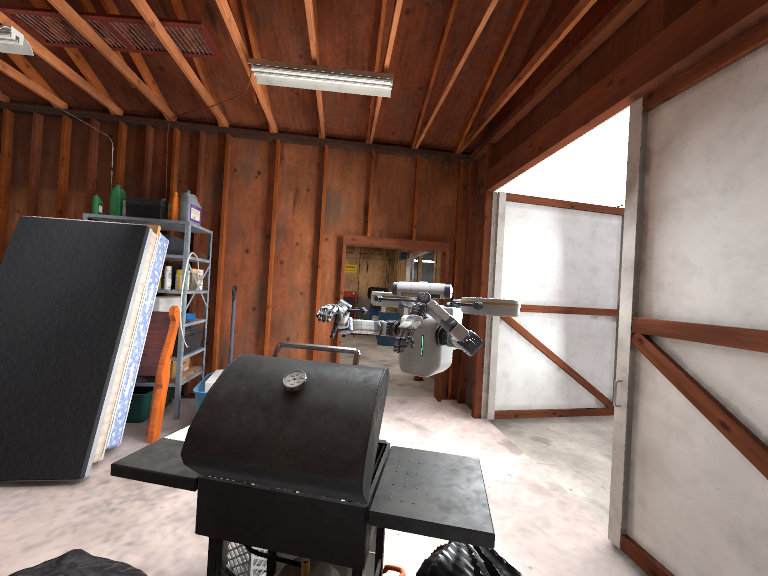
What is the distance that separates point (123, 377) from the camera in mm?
2811

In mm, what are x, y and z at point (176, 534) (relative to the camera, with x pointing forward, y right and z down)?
(1887, -1189, 1412)

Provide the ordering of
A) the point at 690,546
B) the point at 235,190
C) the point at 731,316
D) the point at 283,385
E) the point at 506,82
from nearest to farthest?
the point at 283,385 < the point at 731,316 < the point at 690,546 < the point at 506,82 < the point at 235,190

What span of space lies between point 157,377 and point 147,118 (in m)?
3.135

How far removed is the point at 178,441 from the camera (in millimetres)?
1221

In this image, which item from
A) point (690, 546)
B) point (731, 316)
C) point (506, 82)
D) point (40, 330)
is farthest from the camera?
point (506, 82)

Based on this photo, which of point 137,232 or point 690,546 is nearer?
point 690,546

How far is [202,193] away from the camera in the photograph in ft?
13.601

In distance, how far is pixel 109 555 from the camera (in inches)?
67.75

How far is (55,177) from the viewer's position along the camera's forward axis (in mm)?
3943

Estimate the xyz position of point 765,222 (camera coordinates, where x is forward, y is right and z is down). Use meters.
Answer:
(1.382, 1.601, -0.275)

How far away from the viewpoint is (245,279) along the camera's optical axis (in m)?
4.224

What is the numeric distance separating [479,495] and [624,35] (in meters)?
2.859

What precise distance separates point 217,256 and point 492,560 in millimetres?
4174

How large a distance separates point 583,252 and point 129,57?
5587 mm

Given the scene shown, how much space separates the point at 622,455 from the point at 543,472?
1.019 metres

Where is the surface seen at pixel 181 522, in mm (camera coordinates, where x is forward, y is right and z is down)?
(1983, -1219, 1411)

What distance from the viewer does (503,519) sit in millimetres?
2172

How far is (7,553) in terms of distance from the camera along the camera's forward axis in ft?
5.570

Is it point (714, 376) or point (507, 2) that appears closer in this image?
point (714, 376)

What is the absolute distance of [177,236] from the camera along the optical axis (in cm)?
411.9

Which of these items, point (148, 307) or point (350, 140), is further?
point (350, 140)

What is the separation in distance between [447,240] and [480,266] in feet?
2.524
